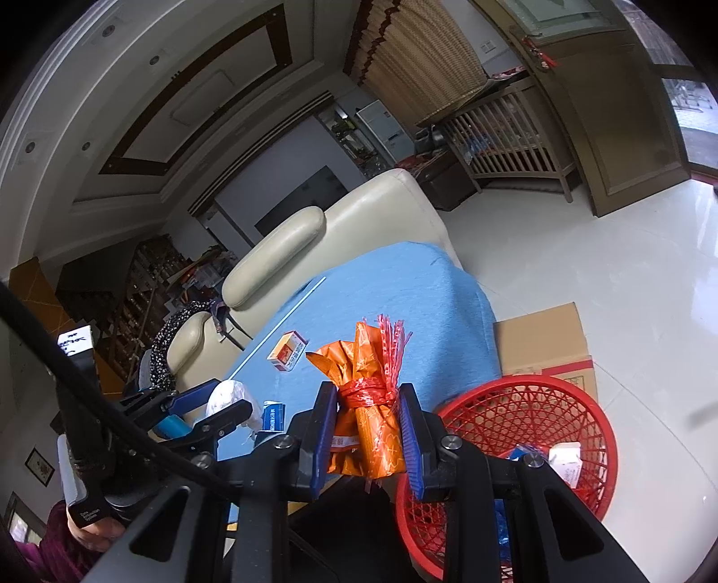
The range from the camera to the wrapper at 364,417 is 11.2 cm.
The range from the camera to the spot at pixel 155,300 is 321.2 cm.
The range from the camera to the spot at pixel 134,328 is 256.8 cm.
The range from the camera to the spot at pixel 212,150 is 343.6 cm.
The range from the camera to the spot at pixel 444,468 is 7.0 cm.
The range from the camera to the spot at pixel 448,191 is 250.4 cm.
